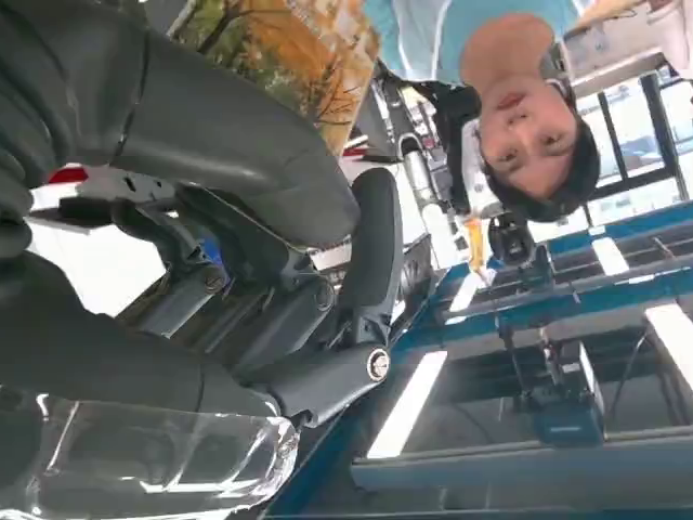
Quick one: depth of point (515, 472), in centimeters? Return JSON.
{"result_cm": 216.7}
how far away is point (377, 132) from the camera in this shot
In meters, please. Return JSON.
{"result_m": 3.409}
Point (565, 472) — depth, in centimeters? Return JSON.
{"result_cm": 206.2}
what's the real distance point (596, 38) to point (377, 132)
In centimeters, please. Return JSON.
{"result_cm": 149.4}
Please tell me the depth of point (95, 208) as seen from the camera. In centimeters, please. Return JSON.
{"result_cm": 129.4}
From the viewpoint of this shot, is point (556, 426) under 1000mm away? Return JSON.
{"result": false}
